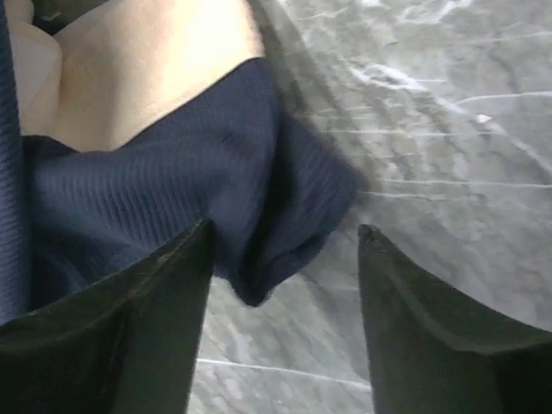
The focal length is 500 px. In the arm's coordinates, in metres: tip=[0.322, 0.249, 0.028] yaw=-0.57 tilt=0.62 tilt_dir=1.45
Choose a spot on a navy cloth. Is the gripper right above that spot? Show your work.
Navy cloth: pixel (31, 215)
Where the gripper would land: (282, 236)
Gap right in the image ≈ -0.068 m
Gap up in the image ≈ 0.008 m
Image right, in the arm's axes = (cos(yaw), sin(yaw)) = (cos(-0.57), sin(-0.57)) = (0.842, -0.540)
Image up, in the arm's axes = (-sin(yaw), cos(yaw)) = (0.540, 0.842)
Move = gap right * image right + gap up * image up = -0.068 * (0.842, -0.540) + 0.008 * (0.540, 0.842) = (-0.053, 0.043) m
Goal = tip + move = (0.322, 0.249) + (-0.053, 0.043) = (0.269, 0.292) m
Length of the move = sqrt((-0.053)^2 + 0.043^2) = 0.068 m
Lined up (within 0.02 m)? 0.068 >= 0.02, so no
